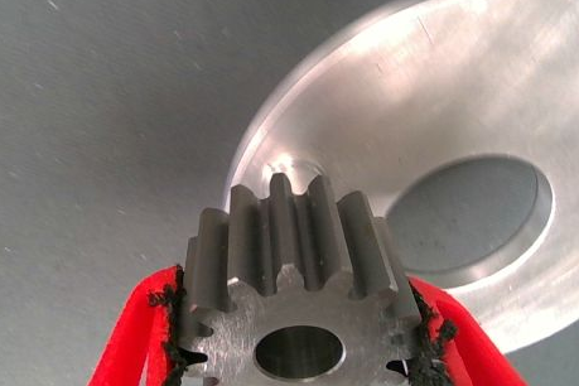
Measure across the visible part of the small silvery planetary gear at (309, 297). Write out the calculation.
True size ≈ 3.6 cm
Opposite edges: (187, 290), (415, 304)
Size in the image = √((415 − 187)² + (304 − 290)²) = 228 px
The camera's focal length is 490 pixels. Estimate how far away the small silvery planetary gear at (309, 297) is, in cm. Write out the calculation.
Distance = focal length × true size ÷ size in the image = 490 × 3.6 ÷ 228 = 7.7 cm
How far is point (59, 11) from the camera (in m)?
0.101
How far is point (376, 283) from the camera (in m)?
0.074
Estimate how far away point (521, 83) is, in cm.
11.5
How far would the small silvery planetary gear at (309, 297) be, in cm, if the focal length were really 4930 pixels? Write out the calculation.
Distance = focal length × true size ÷ size in the image = 4930 × 3.6 ÷ 228 = 77.8 cm
